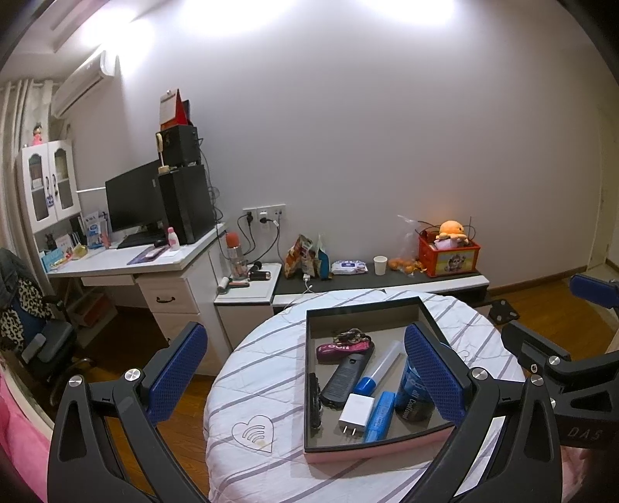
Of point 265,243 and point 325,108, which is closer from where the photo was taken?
point 325,108

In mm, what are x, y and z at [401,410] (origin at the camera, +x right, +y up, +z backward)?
(137, -220, -260)

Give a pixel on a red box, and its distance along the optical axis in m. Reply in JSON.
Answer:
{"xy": [449, 259], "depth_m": 1.129}

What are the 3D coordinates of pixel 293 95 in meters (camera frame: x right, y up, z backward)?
(-0.055, 0.842, -1.070)

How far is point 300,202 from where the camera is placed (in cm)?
130.4

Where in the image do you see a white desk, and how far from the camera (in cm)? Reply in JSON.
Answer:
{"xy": [128, 259], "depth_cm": 100.0}

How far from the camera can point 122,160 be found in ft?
4.066

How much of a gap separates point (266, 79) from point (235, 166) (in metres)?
0.532

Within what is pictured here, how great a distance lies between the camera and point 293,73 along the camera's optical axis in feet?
3.334

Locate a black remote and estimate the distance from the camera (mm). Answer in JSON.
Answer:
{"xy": [344, 379], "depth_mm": 343}

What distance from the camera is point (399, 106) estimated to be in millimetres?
1041

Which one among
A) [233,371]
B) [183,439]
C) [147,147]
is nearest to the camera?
[233,371]

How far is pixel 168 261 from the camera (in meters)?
0.894

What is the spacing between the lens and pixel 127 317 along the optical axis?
174.9cm

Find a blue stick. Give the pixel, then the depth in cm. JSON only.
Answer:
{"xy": [379, 416], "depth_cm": 26.6}

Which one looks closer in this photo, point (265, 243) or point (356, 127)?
point (356, 127)

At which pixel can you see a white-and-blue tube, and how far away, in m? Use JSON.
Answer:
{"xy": [381, 366], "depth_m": 0.353}

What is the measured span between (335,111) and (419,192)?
0.641 meters

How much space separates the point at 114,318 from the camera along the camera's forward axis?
172.8 cm

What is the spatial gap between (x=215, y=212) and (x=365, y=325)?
3.879ft

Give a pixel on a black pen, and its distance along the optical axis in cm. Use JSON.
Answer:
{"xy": [314, 399], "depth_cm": 31.0}

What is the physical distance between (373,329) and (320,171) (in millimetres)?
975

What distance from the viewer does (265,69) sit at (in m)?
1.013
